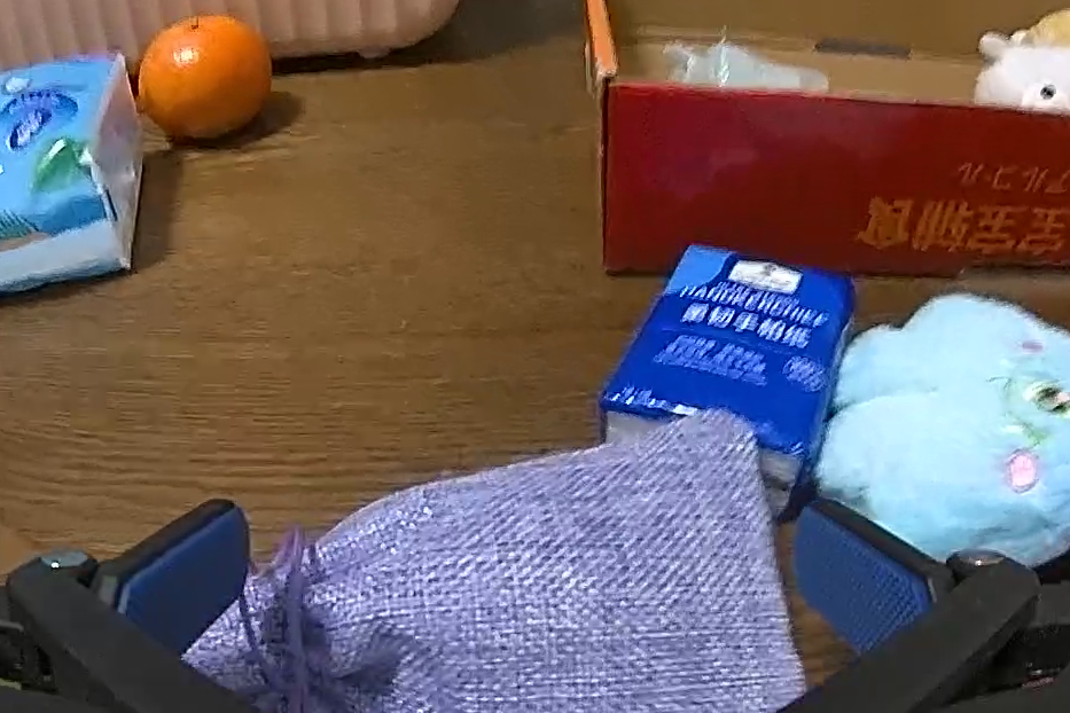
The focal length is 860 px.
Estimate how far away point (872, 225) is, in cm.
26.8
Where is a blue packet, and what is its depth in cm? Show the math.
Position in the image: (729, 350)
Edges: (639, 327), (831, 391)
Size in the image = √((831 - 639)² + (391 - 327)²) = 202 px
Real size ≈ 5.4 cm
Distance from the camera = focal length × real size / size in the image = 860 × 5.4 / 202 = 23.0 cm
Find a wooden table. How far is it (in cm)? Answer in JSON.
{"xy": [322, 333], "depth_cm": 26.8}
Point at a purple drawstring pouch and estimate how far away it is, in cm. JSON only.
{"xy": [552, 585], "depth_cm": 14.4}
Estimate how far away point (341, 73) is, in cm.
43.3
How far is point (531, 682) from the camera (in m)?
0.136
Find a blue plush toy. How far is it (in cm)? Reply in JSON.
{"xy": [976, 424], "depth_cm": 17.8}
